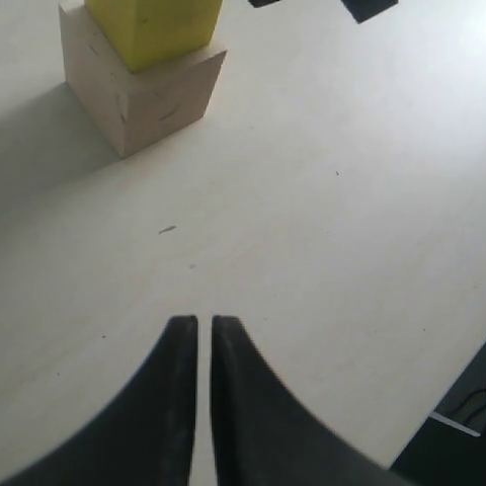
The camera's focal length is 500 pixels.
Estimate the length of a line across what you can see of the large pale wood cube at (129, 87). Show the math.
True size ~ 10.7 cm
Edge pixels: (65, 66), (203, 112)
Size in the image = sqrt((203 - 65)**2 + (112 - 66)**2) = 145 px
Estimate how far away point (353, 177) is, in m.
0.412
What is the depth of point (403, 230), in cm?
40.2
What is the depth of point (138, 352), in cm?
32.6
